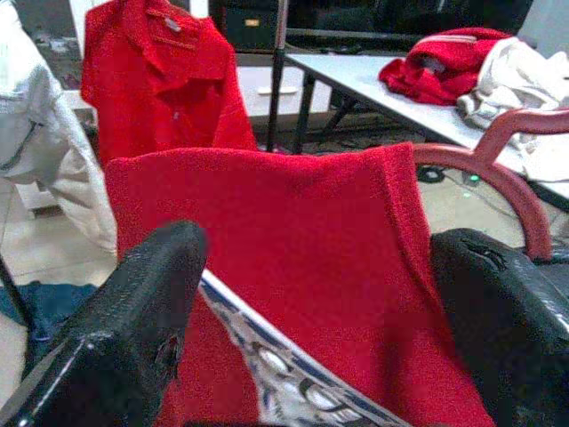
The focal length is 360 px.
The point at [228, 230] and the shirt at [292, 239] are 3.6 centimetres apart.
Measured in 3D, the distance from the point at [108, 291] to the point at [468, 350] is 7.8 centimetres.
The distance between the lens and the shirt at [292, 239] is 15.8 centimetres.
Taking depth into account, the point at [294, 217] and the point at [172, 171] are 7.0 centimetres apart.
